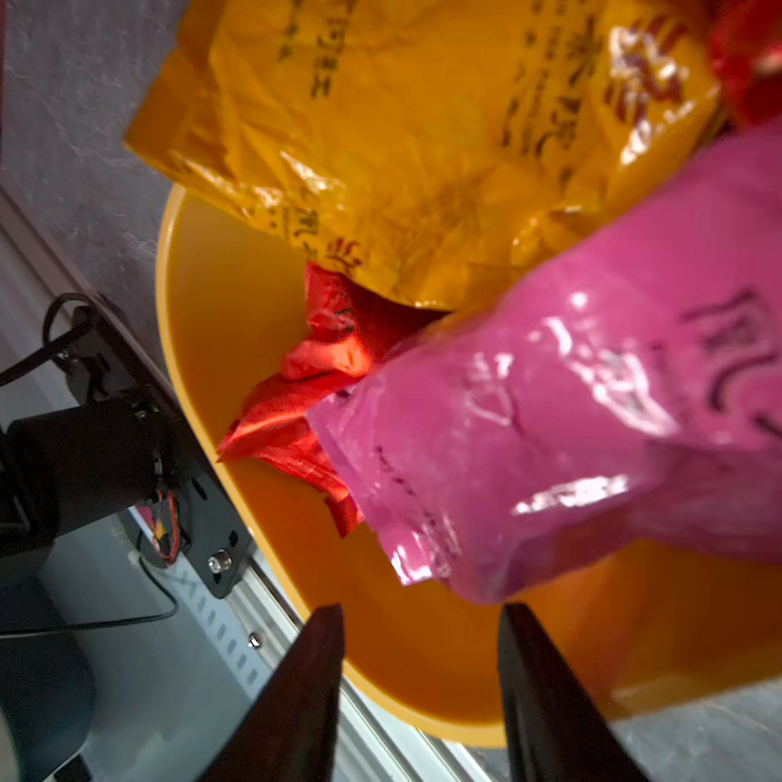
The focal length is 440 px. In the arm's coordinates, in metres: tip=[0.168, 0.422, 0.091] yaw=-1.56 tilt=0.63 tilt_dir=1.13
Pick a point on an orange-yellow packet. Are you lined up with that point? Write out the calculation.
Orange-yellow packet: at (433, 139)
Going straight down, the gripper lands at: (534, 499)
Gap right in the image ≈ 0.003 m
Gap up in the image ≈ 0.092 m
Image right, in the arm's axes = (cos(yaw), sin(yaw)) = (cos(-1.56), sin(-1.56)) = (0.011, -1.000)
Image up, in the arm's axes = (-sin(yaw), cos(yaw)) = (1.000, 0.011)
Move = gap right × image right + gap up × image up = 0.003 × (0.011, -1.000) + 0.092 × (1.000, 0.011) = (0.092, -0.002) m
New position = tip + move = (0.168, 0.422) + (0.092, -0.002) = (0.260, 0.420) m
Distance to move = √(0.092² + (-0.002)²) = 0.092 m
Lined up (within 0.02 m)? 0.092 ≥ 0.02, so no
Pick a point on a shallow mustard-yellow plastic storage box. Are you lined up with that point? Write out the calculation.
Shallow mustard-yellow plastic storage box: at (668, 625)
Going straight down, the gripper lands at: (534, 499)
Gap right in the image ≈ 0.045 m
Gap up in the image ≈ 0.009 m (measured in the arm's xy plane; from this camera angle, the point appears below the landing spot)
Image right, in the arm's axes = (cos(yaw), sin(yaw)) = (cos(-1.56), sin(-1.56)) = (0.011, -1.000)
Image up, in the arm's axes = (-sin(yaw), cos(yaw)) = (1.000, 0.011)
Move = gap right × image right + gap up × image up = 0.045 × (0.011, -1.000) + 0.009 × (1.000, 0.011) = (0.009, -0.045) m
New position = tip + move = (0.168, 0.422) + (0.009, -0.045) = (0.177, 0.377) m
Distance to move = √(0.009² + (-0.045)²) = 0.046 m
Lined up (within 0.02 m)? 0.046 ≥ 0.02, so no
